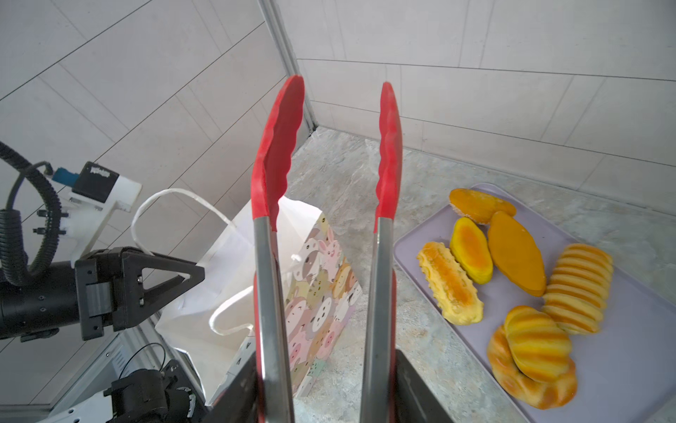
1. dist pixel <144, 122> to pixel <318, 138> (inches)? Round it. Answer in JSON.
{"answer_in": 18}
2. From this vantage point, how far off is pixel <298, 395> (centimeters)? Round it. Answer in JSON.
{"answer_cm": 39}
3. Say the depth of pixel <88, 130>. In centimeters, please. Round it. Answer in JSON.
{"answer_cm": 46}
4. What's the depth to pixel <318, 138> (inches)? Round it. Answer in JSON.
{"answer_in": 31}
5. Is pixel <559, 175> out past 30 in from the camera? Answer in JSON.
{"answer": false}
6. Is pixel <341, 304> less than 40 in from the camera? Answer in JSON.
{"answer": true}
